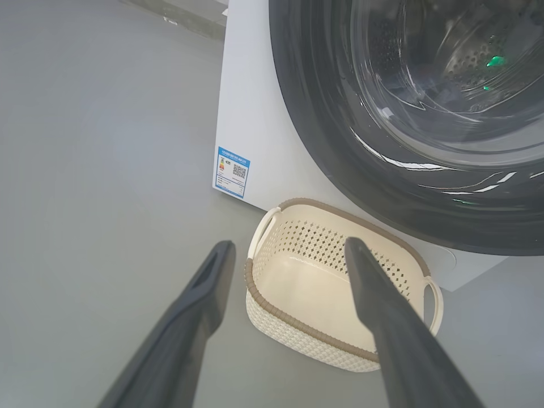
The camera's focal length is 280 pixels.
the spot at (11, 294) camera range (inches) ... 15.9
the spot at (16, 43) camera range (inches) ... 30.0
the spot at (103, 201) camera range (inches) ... 21.0
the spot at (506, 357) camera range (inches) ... 19.5
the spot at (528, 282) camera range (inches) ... 25.6
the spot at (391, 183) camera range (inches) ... 14.7
